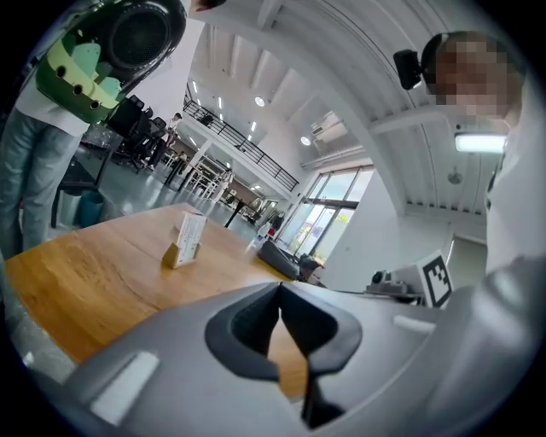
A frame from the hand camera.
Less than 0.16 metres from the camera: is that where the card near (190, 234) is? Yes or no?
no

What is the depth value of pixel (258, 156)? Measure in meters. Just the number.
5.58

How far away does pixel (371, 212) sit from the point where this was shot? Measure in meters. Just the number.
2.71

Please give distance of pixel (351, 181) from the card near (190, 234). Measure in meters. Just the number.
5.09

